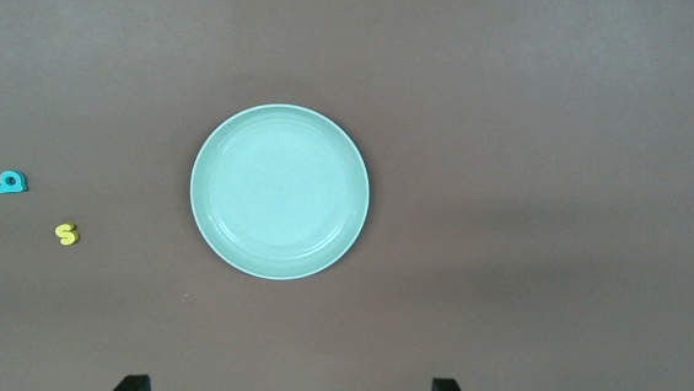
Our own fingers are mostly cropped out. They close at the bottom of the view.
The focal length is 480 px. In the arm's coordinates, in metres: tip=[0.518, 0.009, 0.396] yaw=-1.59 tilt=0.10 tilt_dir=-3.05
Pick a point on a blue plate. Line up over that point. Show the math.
Blue plate: at (279, 180)
Spot straight below the gripper: (310, 194)
Gap right in the picture ≈ -0.035 m
Gap up in the picture ≈ 0.016 m
Picture right, in the arm's axes = (cos(yaw), sin(yaw)) = (cos(-1.59), sin(-1.59)) = (-0.019, -1.000)
Picture up, in the arm's axes = (-sin(yaw), cos(yaw)) = (1.000, -0.019)
Move = gap right × picture right + gap up × picture up = -0.035 × (-0.019, -1.000) + 0.016 × (1.000, -0.019) = (0.017, 0.035) m
New position = tip + move = (0.518, 0.009) + (0.017, 0.035) = (0.535, 0.044) m
Distance to move = √(0.017² + 0.035²) = 0.039 m
Lined up already (within 0.02 m)? 0.039 ≥ 0.02, so no
